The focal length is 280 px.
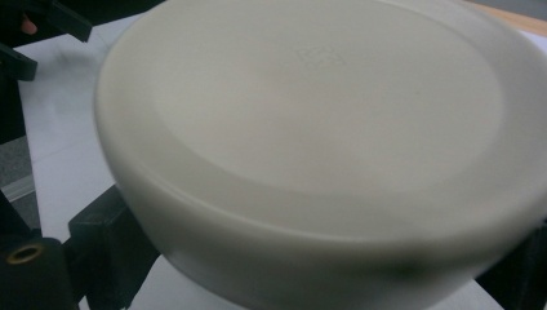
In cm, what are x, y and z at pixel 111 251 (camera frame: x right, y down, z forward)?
(-3.7, 2.2, 6.4)

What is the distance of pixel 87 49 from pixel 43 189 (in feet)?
0.766

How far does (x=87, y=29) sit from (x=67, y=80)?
0.063 metres

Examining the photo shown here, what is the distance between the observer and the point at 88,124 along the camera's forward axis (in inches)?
10.40

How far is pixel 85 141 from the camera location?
0.248 m

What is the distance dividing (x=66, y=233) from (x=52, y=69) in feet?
0.825

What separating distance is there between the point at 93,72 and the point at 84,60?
40 millimetres

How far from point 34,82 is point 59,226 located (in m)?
0.225

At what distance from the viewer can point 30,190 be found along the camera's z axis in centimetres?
111.7

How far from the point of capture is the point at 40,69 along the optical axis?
0.338 metres

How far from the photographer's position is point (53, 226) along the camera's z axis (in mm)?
192

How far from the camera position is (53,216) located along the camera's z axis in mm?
198

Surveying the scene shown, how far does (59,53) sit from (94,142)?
0.676 feet

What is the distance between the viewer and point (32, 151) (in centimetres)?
24.4

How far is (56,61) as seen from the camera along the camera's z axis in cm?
34.9

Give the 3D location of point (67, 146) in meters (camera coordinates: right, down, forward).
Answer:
(-0.181, -0.007, 0.246)

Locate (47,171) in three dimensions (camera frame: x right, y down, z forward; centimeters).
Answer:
(-18.5, 1.3, 22.7)

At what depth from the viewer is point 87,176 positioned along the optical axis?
22.1cm
